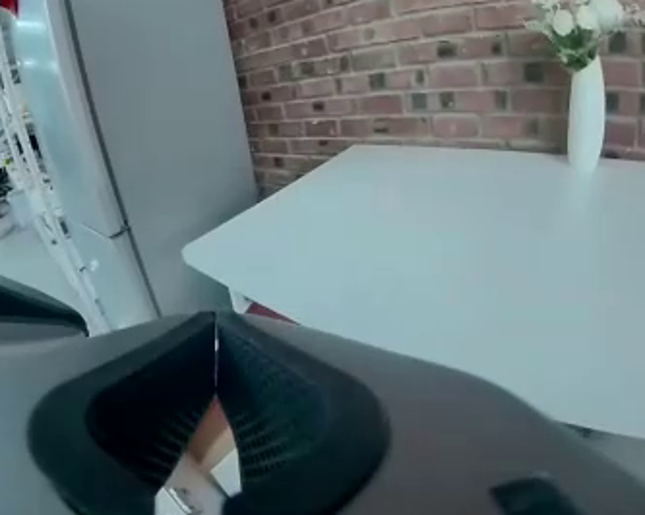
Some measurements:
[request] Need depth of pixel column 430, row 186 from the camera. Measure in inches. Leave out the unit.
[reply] 21.9
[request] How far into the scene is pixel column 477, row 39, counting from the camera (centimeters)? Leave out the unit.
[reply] 54.8
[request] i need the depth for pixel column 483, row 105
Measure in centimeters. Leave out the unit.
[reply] 62.9
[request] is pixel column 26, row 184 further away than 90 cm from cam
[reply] yes
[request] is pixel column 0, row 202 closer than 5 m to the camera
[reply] yes
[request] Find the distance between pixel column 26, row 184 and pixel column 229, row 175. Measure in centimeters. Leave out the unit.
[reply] 152.9
